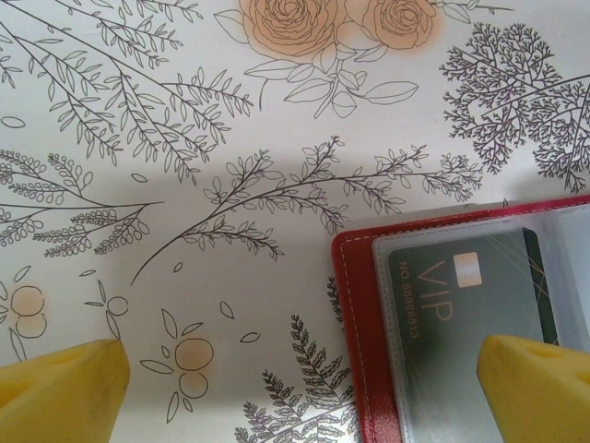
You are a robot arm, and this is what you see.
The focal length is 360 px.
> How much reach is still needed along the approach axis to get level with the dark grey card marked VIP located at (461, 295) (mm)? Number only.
29
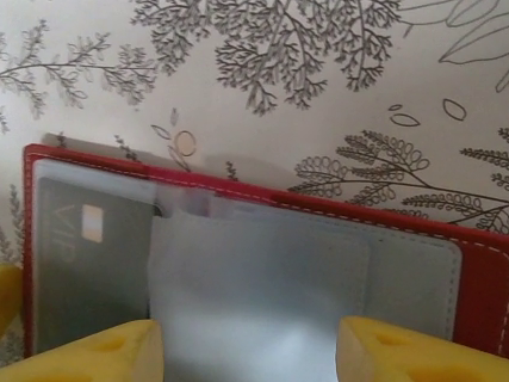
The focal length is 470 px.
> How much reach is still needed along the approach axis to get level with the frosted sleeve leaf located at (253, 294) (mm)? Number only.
21
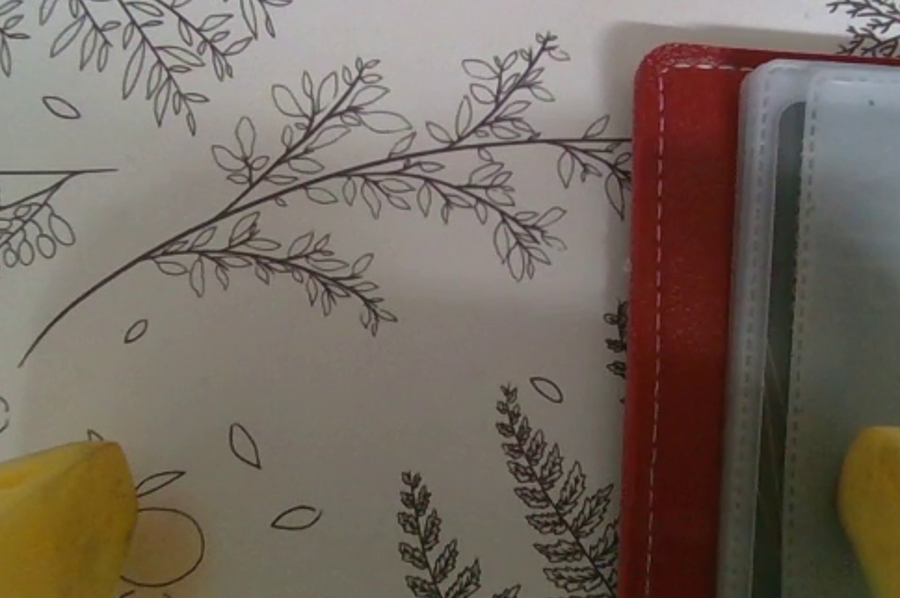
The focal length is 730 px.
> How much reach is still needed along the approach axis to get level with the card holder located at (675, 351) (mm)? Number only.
8
